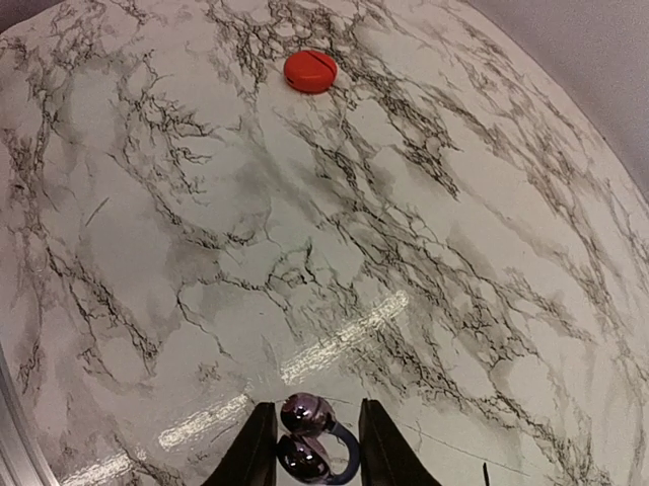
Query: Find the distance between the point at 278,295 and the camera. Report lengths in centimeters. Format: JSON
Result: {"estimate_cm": 23.1}
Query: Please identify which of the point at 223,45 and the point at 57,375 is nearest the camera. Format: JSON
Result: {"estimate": "point at 57,375"}
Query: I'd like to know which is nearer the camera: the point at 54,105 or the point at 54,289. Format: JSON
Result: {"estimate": "point at 54,289"}
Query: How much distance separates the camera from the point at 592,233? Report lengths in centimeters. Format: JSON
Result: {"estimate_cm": 29.6}
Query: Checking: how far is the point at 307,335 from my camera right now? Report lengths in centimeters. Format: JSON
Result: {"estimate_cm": 22.3}
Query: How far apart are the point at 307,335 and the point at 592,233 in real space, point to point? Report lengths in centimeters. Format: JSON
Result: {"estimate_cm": 32.0}
